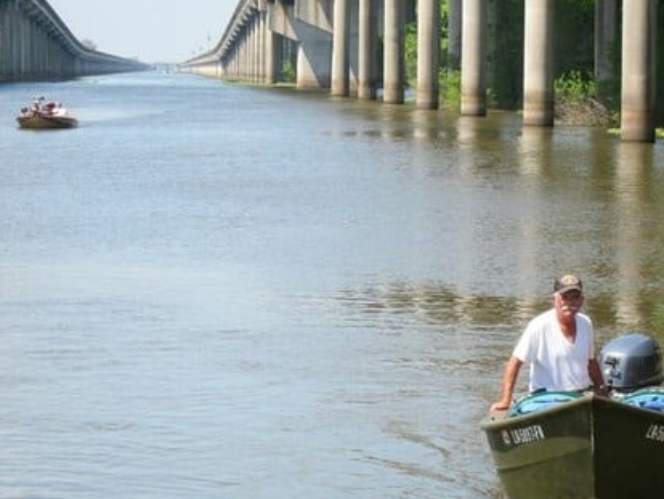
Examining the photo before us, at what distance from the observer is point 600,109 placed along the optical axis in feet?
246

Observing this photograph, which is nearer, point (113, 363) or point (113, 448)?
point (113, 448)

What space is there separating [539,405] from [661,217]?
74.1 feet

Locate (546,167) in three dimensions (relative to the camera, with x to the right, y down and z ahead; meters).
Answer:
(5.20, -1.99, 49.63)

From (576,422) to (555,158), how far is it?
133ft

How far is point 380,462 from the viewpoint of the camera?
52.9 ft

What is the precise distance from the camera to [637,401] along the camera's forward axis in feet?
47.8

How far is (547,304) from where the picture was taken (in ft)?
81.9

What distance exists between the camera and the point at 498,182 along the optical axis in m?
44.9

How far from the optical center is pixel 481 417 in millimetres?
17847

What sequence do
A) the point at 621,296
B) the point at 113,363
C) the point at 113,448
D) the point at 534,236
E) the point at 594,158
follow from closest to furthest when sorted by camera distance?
the point at 113,448, the point at 113,363, the point at 621,296, the point at 534,236, the point at 594,158

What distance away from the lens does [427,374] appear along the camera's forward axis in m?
20.1

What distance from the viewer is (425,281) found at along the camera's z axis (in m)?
27.1

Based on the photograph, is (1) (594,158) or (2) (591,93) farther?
(2) (591,93)

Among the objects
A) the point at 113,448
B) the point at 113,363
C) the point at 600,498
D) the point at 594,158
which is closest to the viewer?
the point at 600,498

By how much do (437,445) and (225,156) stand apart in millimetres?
41568

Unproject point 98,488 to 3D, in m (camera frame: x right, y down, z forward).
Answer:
(-1.72, 1.76, 15.06)

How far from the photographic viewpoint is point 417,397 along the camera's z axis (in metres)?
18.8

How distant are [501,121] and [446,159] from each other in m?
26.2

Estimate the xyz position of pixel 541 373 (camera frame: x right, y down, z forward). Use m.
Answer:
(1.52, 0.90, 14.84)

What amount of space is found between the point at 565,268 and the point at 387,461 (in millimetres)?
12816

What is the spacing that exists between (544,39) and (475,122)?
28.4 feet

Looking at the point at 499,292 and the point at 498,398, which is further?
the point at 499,292
